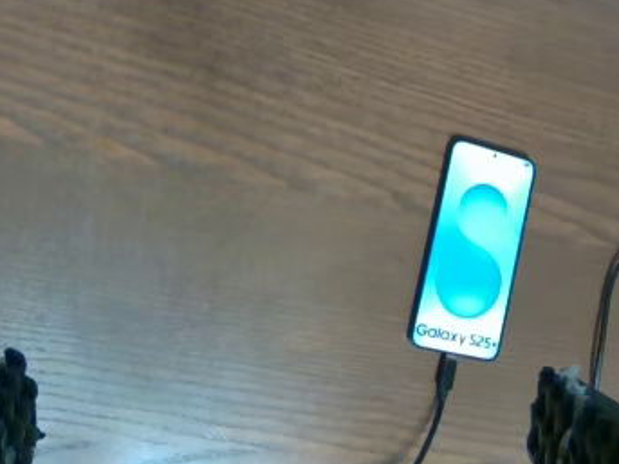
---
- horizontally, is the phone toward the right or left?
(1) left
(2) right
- 2
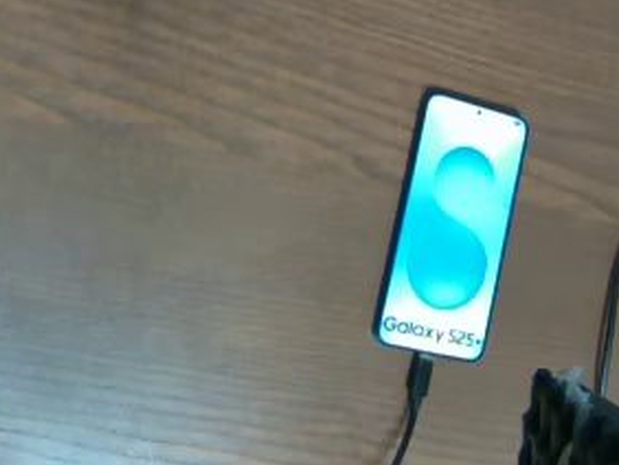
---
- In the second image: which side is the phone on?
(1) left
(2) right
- 2
